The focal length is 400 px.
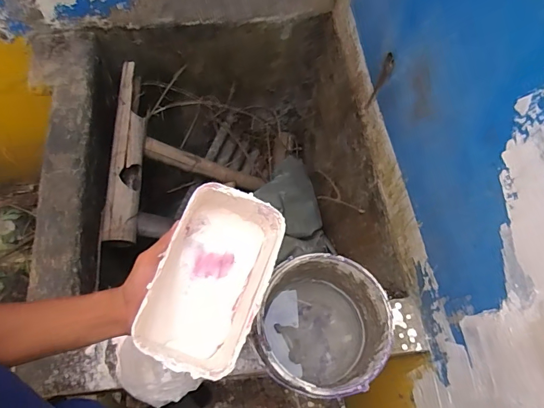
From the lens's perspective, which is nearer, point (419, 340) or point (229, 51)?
point (419, 340)

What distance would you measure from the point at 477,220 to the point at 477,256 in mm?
51

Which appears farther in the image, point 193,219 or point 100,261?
point 100,261

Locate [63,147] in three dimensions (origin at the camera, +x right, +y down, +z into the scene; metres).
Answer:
(-0.469, -0.127, 0.880)

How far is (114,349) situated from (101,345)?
24mm

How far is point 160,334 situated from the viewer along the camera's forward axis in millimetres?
443

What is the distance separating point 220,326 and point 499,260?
0.356 metres

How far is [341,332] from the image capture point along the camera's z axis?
2.368 feet

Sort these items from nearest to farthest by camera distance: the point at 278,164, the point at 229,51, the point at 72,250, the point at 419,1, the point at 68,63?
the point at 419,1
the point at 72,250
the point at 68,63
the point at 229,51
the point at 278,164

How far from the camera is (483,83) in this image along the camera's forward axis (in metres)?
0.521

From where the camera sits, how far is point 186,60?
114.7 cm

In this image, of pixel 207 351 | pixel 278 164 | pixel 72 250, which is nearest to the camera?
pixel 207 351

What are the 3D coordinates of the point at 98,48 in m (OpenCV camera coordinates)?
(-0.470, -0.421, 1.059)

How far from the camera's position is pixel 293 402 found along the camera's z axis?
1334 mm

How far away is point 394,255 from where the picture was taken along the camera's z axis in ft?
2.785

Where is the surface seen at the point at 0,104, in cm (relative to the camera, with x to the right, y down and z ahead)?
(-88.2, -32.2, 126.1)

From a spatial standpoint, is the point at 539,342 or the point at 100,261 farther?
the point at 100,261

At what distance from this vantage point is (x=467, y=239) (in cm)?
57.9

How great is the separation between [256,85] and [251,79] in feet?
0.105

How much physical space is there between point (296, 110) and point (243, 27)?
0.506 m

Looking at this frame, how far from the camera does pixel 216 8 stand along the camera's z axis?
102.5cm

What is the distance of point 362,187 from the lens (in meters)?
0.993

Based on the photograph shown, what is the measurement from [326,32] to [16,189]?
4.516 ft
